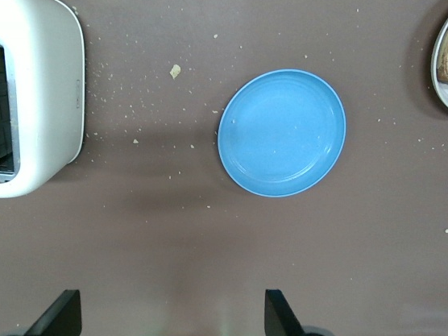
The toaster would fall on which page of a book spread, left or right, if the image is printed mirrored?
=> right
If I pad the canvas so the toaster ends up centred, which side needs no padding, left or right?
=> right
